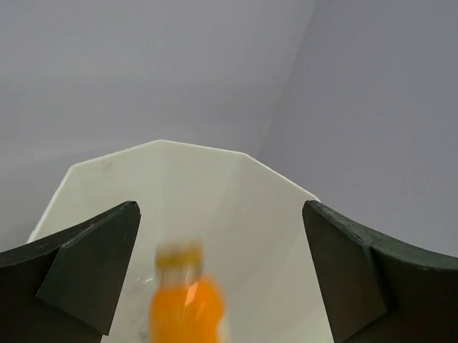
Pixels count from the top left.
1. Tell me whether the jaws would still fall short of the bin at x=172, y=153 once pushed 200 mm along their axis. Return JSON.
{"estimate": false}
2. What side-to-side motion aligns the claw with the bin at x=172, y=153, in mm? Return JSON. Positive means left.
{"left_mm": 51}
